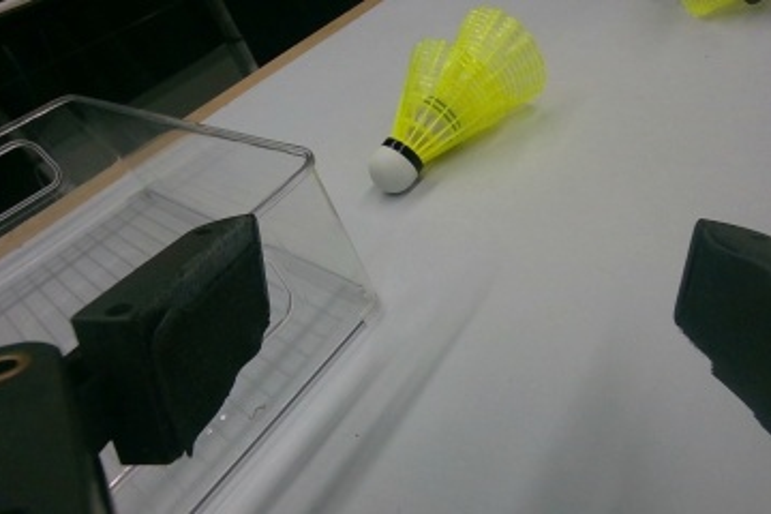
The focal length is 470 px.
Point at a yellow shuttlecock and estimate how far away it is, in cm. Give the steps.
Position in the image: (474, 76)
Endpoints: (413, 54), (472, 136)
Size in the image = √((472 − 413)² + (136 − 54)²) = 101 px
Actual size ≈ 5.7 cm
Depth = focal length × actual size ÷ size in the image = 470 × 5.7 ÷ 101 = 26.5 cm
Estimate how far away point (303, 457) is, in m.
0.166
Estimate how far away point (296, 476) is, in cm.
16.2
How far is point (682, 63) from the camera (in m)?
0.295
